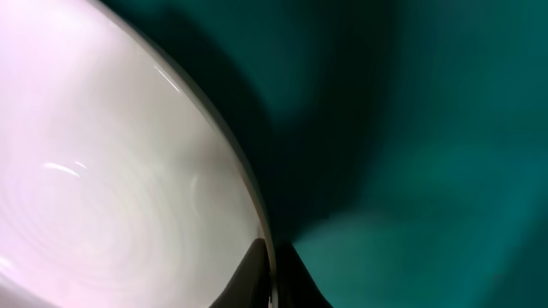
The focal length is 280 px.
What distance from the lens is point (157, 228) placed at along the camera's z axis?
0.347ft

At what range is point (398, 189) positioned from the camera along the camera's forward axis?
84mm

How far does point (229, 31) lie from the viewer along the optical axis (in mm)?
75

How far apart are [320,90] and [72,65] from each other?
78 millimetres

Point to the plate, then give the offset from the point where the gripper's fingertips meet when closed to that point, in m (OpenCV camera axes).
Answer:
[111, 171], offset (-0.058, -0.028, 0.006)

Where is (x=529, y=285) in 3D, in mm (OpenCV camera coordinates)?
(81, 42, 87)

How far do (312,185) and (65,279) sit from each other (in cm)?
12.0

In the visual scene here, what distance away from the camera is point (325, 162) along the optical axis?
8.7 cm

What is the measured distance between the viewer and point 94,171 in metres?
0.102

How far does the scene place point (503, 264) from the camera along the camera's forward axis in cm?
8.8

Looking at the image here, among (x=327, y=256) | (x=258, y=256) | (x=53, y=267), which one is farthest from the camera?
(x=53, y=267)

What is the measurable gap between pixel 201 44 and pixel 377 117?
54 mm

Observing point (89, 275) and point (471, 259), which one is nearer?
point (471, 259)

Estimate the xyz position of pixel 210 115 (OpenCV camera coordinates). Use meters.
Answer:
(-0.019, -0.012, 0.087)

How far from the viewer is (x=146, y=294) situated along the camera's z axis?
4.60 inches

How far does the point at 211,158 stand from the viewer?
0.301ft

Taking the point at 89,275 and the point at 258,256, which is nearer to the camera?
the point at 258,256

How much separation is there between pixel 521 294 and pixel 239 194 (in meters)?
0.097
